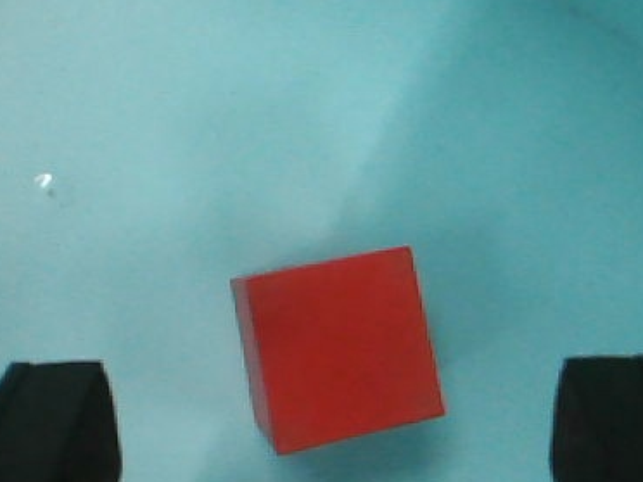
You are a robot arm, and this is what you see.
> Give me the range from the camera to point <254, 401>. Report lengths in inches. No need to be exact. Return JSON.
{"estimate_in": 8}
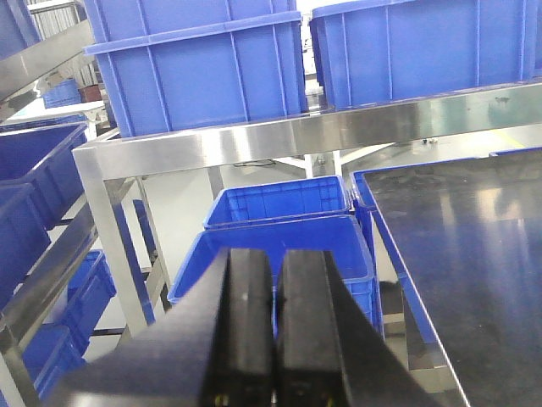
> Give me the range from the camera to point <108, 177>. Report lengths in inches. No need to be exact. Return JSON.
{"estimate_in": 27}
